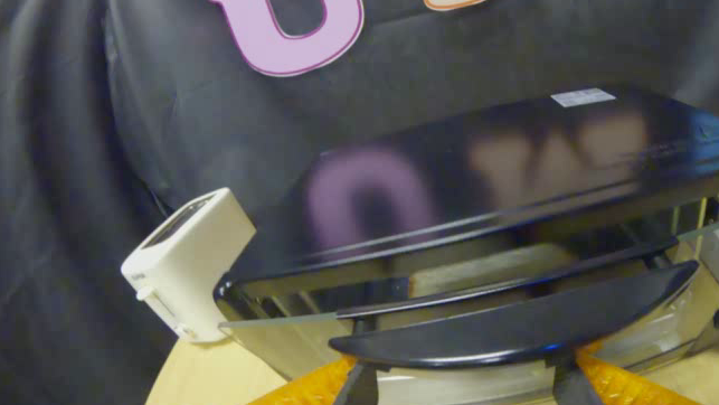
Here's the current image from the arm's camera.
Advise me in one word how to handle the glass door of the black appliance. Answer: Gently
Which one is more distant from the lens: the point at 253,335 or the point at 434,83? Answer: point at 434,83
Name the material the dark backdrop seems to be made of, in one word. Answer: Fabric
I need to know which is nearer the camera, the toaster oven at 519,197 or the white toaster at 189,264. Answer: toaster oven
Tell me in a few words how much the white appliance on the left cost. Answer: Can't tell from the photo
